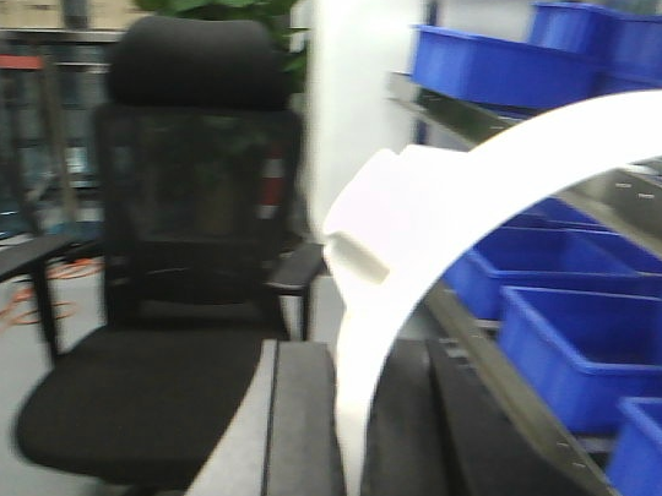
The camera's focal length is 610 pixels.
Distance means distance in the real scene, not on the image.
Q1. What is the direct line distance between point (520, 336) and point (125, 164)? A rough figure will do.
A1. 1.0 m

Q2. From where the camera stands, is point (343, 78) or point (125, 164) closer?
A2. point (125, 164)

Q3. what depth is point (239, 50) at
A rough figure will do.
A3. 1.4 m

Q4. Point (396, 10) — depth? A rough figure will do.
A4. 2.2 m

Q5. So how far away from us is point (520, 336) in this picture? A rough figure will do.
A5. 1.5 m

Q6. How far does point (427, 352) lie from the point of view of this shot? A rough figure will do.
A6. 0.1 m

